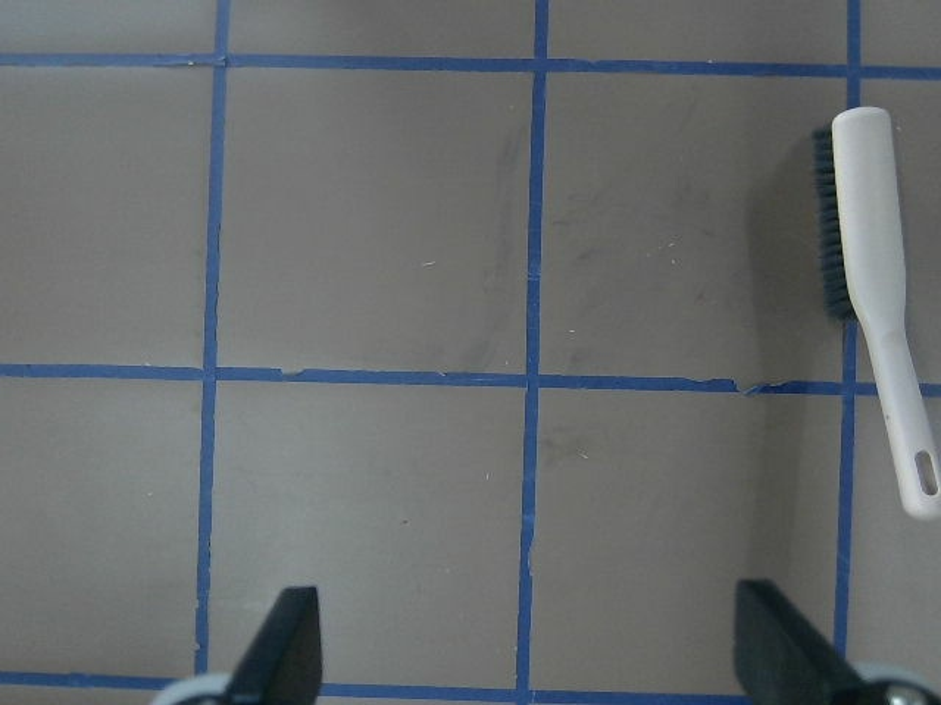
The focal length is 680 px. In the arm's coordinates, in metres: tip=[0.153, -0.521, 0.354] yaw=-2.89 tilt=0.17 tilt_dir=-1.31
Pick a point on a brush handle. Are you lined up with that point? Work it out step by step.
Brush handle: pixel (863, 153)
Going straight down, the gripper lands at: (496, 461)
Error right in the image ~ 0.250 m
Error up in the image ~ 0.206 m
Image right, in the arm's axes = (cos(yaw), sin(yaw)) = (cos(-2.89), sin(-2.89)) = (-0.969, -0.249)
Image up, in the arm's axes = (-sin(yaw), cos(yaw)) = (0.249, -0.969)
Move = error right * image right + error up * image up = 0.250 * (-0.969, -0.249) + 0.206 * (0.249, -0.969) = (-0.191, -0.262) m
Goal = tip + move = (0.153, -0.521) + (-0.191, -0.262) = (-0.038, -0.783) m
Distance to move = sqrt((-0.191)**2 + (-0.262)**2) = 0.324 m
Lined up (within 0.02 m)? 0.324 >= 0.02, so no
